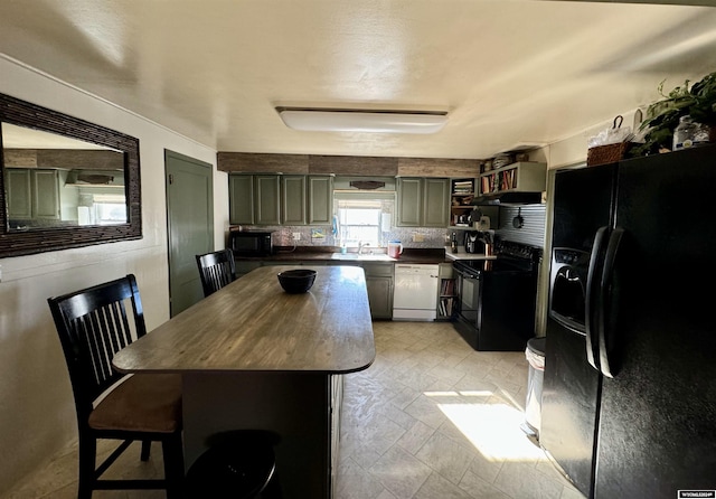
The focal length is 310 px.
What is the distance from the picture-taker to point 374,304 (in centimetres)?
416

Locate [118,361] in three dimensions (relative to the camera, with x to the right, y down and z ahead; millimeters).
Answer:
(-812, 380, 1049)

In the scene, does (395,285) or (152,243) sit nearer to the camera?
(152,243)

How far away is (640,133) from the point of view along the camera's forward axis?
4.88 feet

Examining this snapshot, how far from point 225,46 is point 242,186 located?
3067 mm

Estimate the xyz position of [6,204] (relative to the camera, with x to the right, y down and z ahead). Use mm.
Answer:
(-1739, -224, 1532)

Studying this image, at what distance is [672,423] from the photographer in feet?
3.62

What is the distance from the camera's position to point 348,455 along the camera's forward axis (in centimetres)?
185

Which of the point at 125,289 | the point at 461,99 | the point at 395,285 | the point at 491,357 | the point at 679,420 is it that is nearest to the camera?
the point at 679,420

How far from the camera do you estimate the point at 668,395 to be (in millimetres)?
1126

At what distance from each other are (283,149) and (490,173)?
8.46 ft

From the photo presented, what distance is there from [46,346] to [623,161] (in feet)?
10.3

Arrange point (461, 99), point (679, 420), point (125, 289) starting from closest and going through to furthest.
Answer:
point (679, 420), point (125, 289), point (461, 99)

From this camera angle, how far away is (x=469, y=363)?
306cm

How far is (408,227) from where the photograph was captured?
4562 mm

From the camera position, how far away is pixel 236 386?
3.85 ft

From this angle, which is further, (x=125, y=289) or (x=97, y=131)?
(x=97, y=131)

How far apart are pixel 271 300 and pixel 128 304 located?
148 centimetres

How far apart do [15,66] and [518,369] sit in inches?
161

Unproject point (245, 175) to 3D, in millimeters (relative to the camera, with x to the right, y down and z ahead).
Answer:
(-1551, -1026, 4277)

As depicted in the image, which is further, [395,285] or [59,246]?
[395,285]

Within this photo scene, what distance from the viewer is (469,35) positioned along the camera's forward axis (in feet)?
4.22

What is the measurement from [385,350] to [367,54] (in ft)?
8.95
